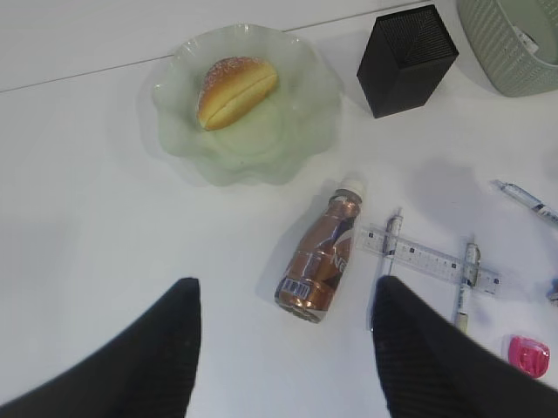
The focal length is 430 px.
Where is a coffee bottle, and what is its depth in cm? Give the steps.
Position in the image: (318, 256)
Opposite edges: (302, 237), (348, 260)
Apparent size = sqrt((348 - 302)^2 + (260 - 237)^2) = 51 px
Actual size ≈ 5.4 cm
Distance = focal length * actual size / apparent size = 430 * 5.4 / 51 = 45.5 cm
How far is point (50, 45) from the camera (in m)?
0.583
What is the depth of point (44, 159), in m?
0.530
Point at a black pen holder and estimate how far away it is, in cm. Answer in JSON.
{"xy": [407, 59], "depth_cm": 47.1}
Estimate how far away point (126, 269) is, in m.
0.490
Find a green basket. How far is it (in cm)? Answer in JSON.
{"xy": [514, 44], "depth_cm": 51.2}
